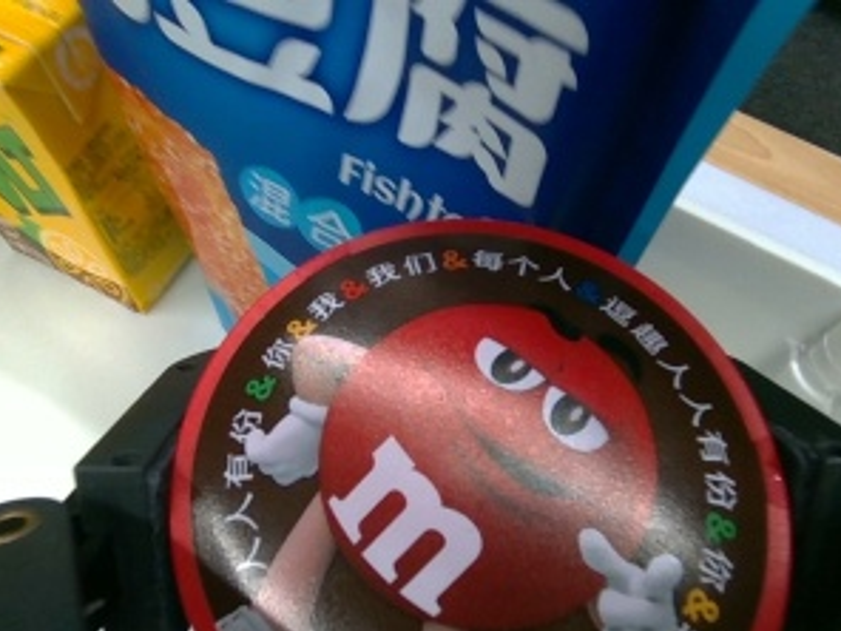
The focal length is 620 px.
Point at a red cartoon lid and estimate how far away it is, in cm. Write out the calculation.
Pixel: (478, 493)
Edge pixels: (180, 451), (771, 451)
Size in the image = 771 - 180 = 591 px
True size ≈ 6.7 cm
Distance = focal length · true size / size in the image = 620 · 6.7 / 591 = 7.0 cm
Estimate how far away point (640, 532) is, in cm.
6.7
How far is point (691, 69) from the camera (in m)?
0.071
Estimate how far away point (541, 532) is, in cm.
6.7
